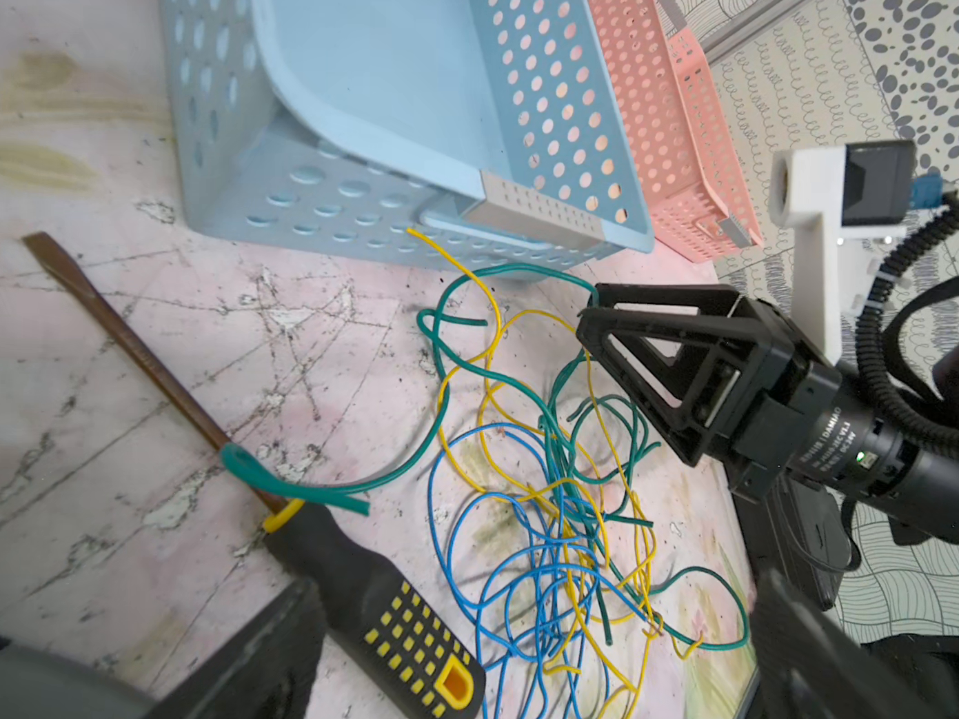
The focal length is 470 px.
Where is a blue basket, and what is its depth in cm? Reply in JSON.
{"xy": [314, 205], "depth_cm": 15.6}
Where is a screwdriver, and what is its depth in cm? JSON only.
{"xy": [378, 613], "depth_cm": 14.5}
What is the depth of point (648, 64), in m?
0.468
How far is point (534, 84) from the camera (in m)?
0.313
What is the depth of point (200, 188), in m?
0.148
